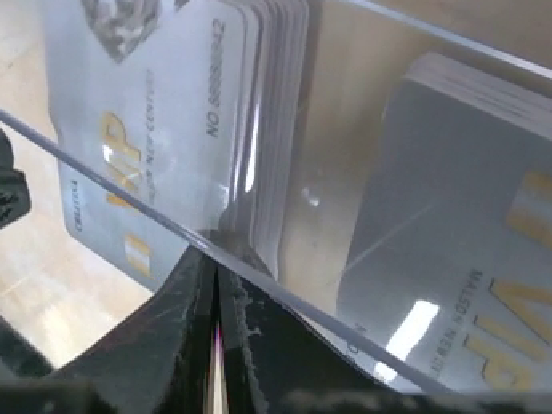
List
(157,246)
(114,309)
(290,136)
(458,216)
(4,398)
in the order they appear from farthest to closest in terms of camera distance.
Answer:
1. (114,309)
2. (157,246)
3. (290,136)
4. (458,216)
5. (4,398)

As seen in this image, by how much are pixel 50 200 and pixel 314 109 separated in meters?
0.12

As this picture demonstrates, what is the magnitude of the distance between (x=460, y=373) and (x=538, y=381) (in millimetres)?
14

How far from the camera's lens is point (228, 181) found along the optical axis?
0.446 ft

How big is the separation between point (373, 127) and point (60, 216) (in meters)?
0.13

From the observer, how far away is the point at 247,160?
133mm

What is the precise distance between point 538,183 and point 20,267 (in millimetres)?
213

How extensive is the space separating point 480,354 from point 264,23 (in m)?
0.07

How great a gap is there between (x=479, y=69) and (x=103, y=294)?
161 millimetres

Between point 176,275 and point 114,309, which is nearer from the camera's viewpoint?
point 176,275

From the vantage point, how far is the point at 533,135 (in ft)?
0.33

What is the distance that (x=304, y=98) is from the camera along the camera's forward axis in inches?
5.26

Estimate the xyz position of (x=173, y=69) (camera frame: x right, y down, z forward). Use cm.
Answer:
(-2.0, -2.6, 12.9)

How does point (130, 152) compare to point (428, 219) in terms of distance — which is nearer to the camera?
point (428, 219)

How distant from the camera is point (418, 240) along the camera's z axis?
0.12 metres

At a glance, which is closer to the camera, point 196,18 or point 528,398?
point 528,398

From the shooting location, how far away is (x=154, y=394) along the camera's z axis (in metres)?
0.07

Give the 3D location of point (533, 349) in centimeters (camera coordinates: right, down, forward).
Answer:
(4.1, 2.2, 11.4)

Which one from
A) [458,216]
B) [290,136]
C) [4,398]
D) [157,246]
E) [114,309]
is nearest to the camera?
[4,398]

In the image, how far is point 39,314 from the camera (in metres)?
0.28

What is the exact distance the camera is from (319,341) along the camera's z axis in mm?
92

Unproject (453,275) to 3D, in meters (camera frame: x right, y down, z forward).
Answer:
(0.029, 0.011, 0.118)

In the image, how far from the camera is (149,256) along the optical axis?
16.8cm
